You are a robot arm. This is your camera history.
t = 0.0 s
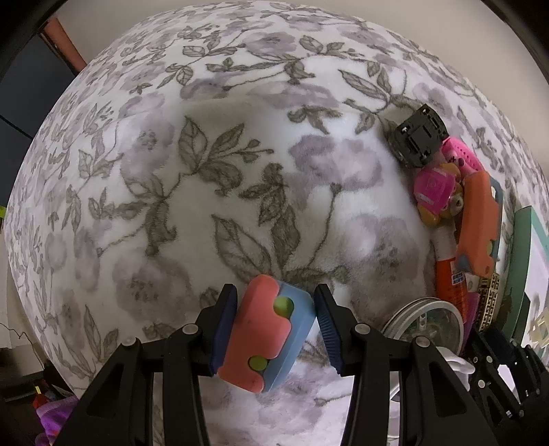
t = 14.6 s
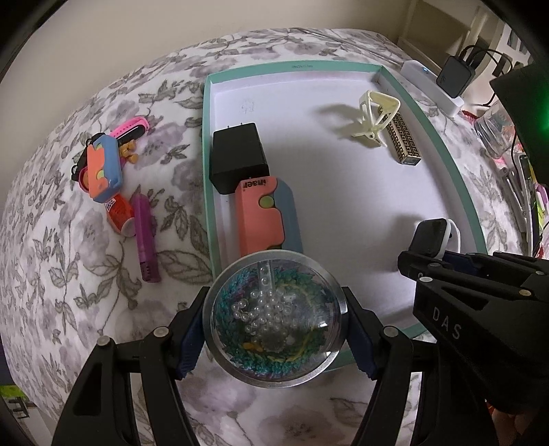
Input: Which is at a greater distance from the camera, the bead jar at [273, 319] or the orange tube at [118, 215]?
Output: the orange tube
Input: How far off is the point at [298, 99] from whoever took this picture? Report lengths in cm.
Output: roughly 19.8 cm
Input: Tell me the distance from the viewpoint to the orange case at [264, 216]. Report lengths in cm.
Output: roughly 14.2 cm
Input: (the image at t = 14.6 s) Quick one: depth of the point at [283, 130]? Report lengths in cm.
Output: roughly 18.5 cm
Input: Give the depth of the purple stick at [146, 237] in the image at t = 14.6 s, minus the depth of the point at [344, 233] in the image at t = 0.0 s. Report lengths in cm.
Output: 2.4 cm
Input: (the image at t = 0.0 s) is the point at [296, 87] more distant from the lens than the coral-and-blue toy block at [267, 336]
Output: yes
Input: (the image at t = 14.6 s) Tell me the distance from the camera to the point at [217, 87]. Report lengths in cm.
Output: roughly 20.0 cm
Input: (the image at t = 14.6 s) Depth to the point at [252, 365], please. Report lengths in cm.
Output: roughly 8.4 cm
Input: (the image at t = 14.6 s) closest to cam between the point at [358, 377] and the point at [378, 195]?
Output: the point at [358, 377]
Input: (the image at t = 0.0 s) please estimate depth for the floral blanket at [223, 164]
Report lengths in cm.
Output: roughly 14.1 cm
